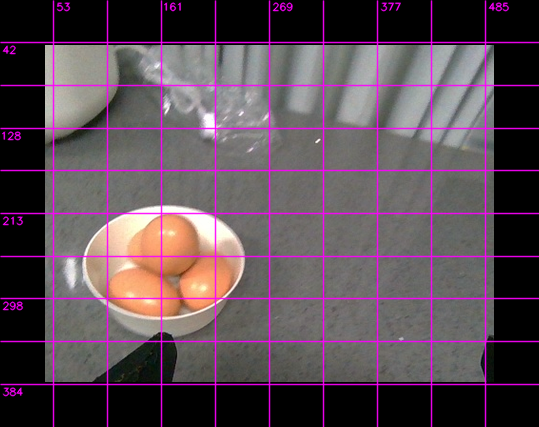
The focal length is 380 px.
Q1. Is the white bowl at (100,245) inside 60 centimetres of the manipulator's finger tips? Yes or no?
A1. yes

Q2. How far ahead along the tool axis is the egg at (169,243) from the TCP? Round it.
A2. 17 centimetres

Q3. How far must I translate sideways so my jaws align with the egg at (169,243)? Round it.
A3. 10 centimetres left

